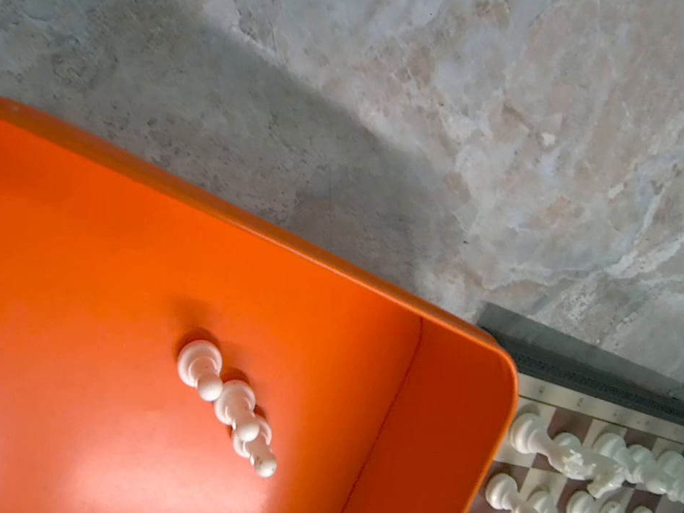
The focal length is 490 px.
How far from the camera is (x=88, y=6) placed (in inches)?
5.48

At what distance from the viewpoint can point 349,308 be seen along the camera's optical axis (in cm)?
19.8

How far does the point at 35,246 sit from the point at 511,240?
7.62 inches

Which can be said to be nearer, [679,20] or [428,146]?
[428,146]

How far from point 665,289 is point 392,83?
0.208m

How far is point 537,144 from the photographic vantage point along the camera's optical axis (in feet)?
0.748

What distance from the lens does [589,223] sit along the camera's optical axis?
254 mm

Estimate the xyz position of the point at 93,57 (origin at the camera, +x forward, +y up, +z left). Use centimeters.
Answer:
(14.2, 5.6, 7.5)

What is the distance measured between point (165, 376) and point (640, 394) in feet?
0.842

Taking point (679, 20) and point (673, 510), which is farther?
point (673, 510)

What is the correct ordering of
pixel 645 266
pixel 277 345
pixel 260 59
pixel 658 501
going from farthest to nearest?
pixel 658 501, pixel 645 266, pixel 277 345, pixel 260 59

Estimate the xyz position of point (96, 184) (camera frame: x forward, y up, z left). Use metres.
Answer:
(0.146, 0.021, 0.077)

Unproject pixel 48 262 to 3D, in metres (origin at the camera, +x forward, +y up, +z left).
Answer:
(0.145, -0.002, 0.092)

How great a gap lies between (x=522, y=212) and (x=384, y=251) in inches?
2.86

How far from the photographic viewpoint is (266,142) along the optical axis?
172 mm

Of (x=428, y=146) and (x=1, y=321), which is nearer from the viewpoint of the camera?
(x=1, y=321)

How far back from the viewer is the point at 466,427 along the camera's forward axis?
0.595 ft

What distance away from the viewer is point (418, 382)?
0.210 meters

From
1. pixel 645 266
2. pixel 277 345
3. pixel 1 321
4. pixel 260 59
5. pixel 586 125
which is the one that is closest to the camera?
pixel 1 321

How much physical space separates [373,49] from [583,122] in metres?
0.113

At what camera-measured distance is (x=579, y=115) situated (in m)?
0.235

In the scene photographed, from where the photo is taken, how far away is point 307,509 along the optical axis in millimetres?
210

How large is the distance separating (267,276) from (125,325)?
5.2 cm
